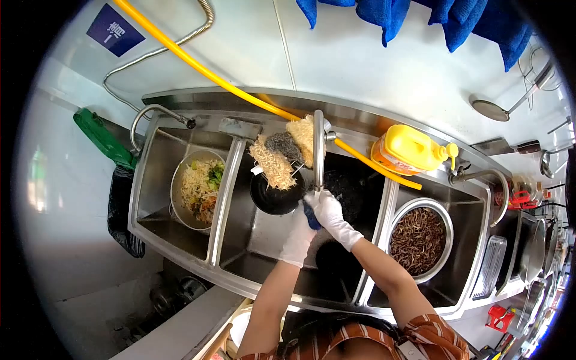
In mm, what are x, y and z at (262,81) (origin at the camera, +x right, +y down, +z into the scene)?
(-108, -312, 460)

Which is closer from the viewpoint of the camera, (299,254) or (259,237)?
(299,254)

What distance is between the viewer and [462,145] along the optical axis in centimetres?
38.1

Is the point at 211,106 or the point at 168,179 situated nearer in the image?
the point at 211,106

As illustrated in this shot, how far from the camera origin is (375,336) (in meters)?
0.189

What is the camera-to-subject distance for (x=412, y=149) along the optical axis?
12.80 inches

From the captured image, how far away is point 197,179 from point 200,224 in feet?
0.745

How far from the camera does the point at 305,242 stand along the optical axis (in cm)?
44.0

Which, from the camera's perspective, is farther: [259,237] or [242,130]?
[259,237]

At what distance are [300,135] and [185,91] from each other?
53.0cm

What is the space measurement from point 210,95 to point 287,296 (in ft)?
2.311

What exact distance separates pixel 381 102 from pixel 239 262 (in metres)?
0.909

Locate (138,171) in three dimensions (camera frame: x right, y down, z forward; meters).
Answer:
(-0.735, -0.085, 0.600)

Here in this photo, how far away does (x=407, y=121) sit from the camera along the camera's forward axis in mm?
403

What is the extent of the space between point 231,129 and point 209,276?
1.672ft

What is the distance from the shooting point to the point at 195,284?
1.141m

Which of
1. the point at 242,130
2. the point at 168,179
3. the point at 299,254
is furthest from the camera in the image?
the point at 168,179

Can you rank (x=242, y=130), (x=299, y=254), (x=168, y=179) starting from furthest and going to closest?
(x=168, y=179) → (x=242, y=130) → (x=299, y=254)

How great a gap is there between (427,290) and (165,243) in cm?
122.0

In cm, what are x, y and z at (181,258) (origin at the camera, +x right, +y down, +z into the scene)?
(-44.5, 25.9, 55.4)

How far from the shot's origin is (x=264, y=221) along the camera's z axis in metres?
0.810

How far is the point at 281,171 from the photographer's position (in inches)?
16.02

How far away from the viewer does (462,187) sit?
0.479 m
